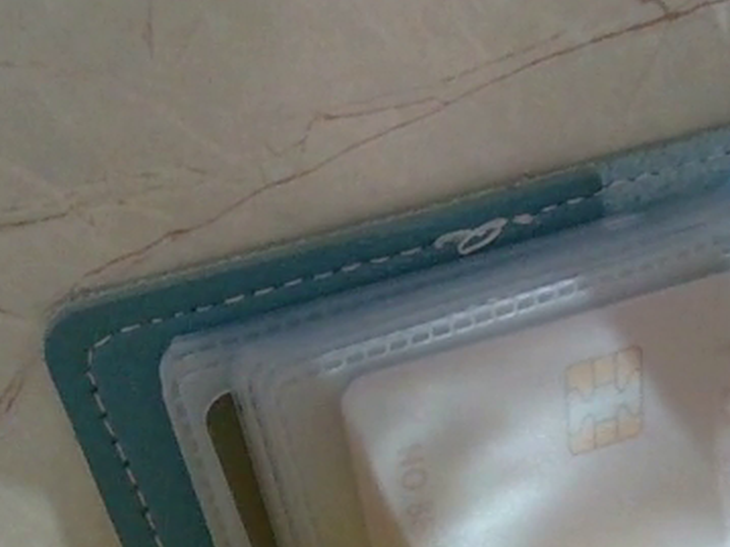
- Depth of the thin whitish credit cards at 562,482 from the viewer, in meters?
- 0.083 m
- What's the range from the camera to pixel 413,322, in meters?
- 0.075 m
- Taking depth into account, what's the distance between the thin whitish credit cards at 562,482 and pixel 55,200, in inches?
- 2.3 in
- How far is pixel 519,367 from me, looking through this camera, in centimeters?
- 7.8 cm
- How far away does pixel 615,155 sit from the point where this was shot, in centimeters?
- 8.6 cm
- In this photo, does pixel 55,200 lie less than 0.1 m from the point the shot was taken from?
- yes
